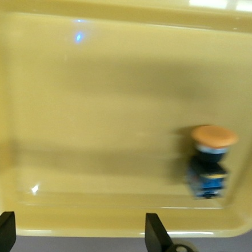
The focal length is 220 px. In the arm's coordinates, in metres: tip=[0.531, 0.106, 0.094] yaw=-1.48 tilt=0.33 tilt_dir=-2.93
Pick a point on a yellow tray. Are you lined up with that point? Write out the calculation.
Yellow tray: pixel (84, 114)
Spot straight below the gripper: (83, 154)
Offset right in the picture ≈ 0.004 m
Offset up in the picture ≈ 0.048 m
Picture right, in the arm's axes = (cos(yaw), sin(yaw)) = (cos(-1.48), sin(-1.48)) = (0.091, -0.996)
Picture up, in the arm's axes = (-sin(yaw), cos(yaw)) = (0.996, 0.091)
Move = offset right · picture right + offset up · picture up = 0.004 · (0.091, -0.996) + 0.048 · (0.996, 0.091) = (0.048, 0.000) m
New position = tip + move = (0.531, 0.106) + (0.048, 0.000) = (0.579, 0.106) m
Length of the move = √(0.048² + 0.000²) = 0.048 m
Lined up (within 0.02 m)? 0.048 ≥ 0.02, so no
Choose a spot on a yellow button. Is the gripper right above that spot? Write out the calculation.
Yellow button: pixel (211, 160)
Spot straight below the gripper: (83, 154)
Offset right in the picture ≈ 0.133 m
Offset up in the picture ≈ 0.004 m
Picture right, in the arm's axes = (cos(yaw), sin(yaw)) = (cos(-1.48), sin(-1.48)) = (0.091, -0.996)
Picture up, in the arm's axes = (-sin(yaw), cos(yaw)) = (0.996, 0.091)
Move = offset right · picture right + offset up · picture up = 0.133 · (0.091, -0.996) + 0.004 · (0.996, 0.091) = (0.016, -0.132) m
New position = tip + move = (0.531, 0.106) + (0.016, -0.132) = (0.547, -0.026) m
Length of the move = √(0.016² + (-0.132)²) = 0.133 m
Lined up (within 0.02 m)? 0.133 ≥ 0.02, so no
